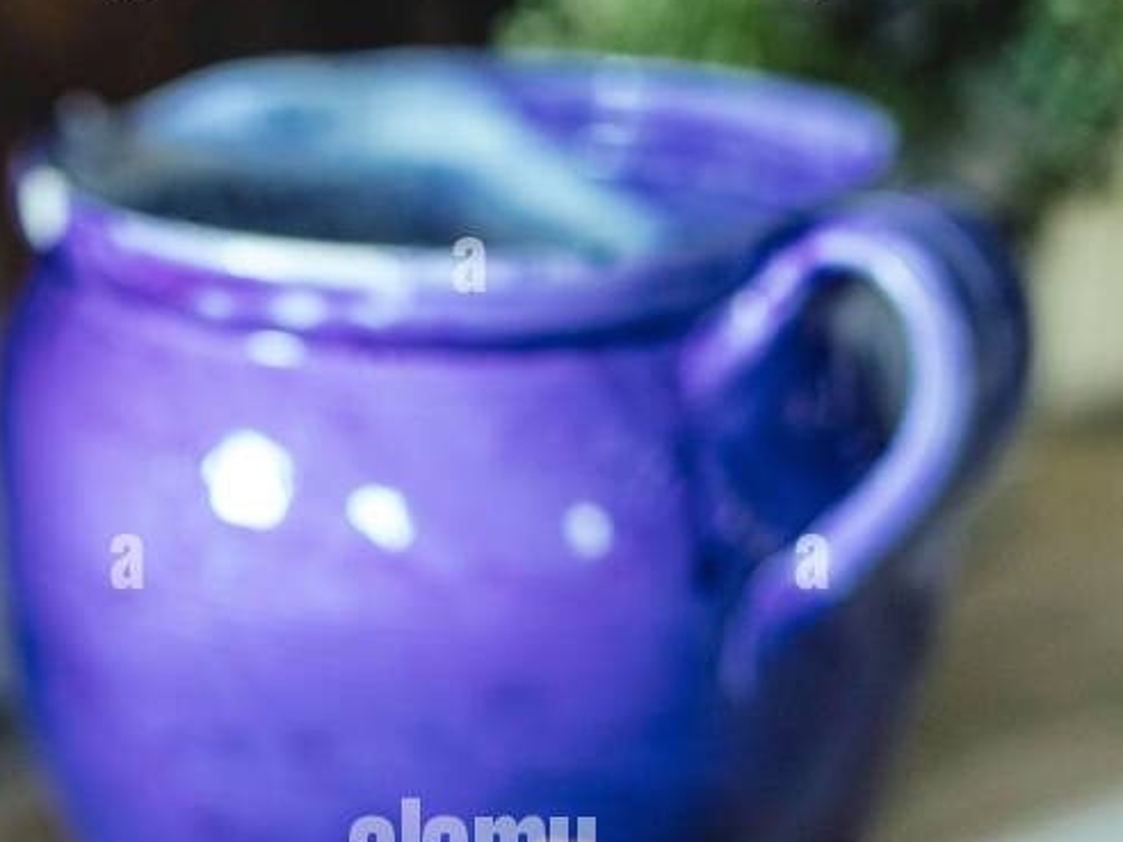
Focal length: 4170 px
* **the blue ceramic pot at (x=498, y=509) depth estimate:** 880 millimetres
